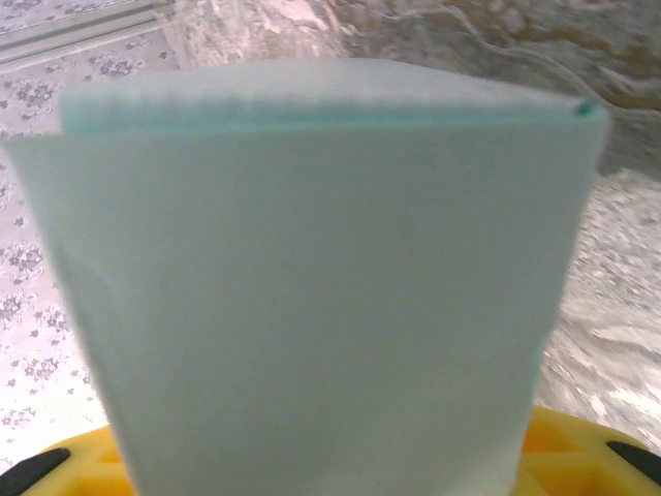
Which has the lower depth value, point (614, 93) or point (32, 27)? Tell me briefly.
Point (614, 93) is closer.
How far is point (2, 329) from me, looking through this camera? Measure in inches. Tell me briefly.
The depth is 25.5 inches.
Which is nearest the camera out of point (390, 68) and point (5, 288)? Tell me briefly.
point (390, 68)
